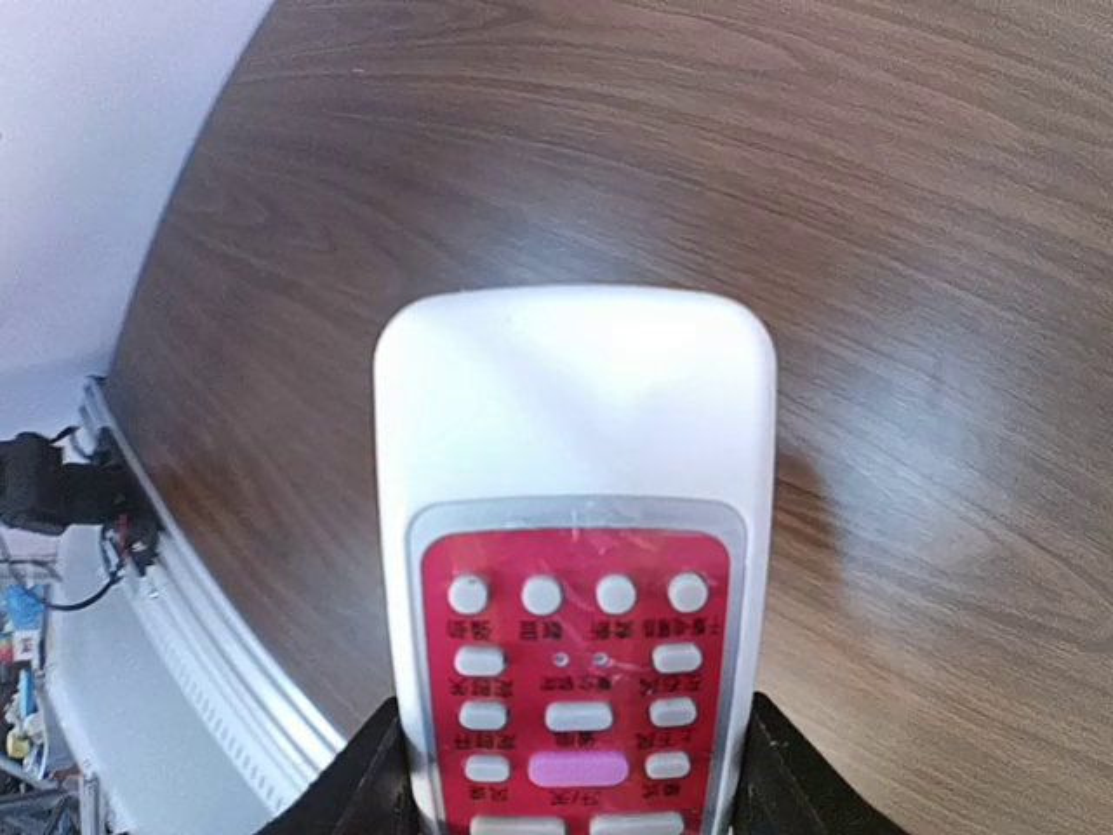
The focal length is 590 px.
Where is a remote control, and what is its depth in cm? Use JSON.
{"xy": [574, 435], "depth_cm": 7.3}
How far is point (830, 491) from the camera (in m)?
0.221
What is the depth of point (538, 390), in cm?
7.3
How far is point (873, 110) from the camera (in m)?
0.225
